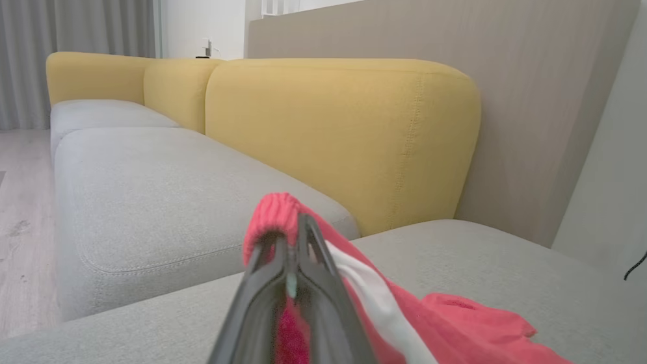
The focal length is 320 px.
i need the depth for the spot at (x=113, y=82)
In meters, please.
2.189 m, roughly.
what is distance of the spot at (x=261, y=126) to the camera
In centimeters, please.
About 109.6 cm from the camera.
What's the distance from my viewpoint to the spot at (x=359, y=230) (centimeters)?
Its depth is about 77.2 cm.
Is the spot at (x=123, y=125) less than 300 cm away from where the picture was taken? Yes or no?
Yes
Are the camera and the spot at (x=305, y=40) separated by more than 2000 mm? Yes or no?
No
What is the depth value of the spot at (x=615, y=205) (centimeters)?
89.1 cm from the camera.
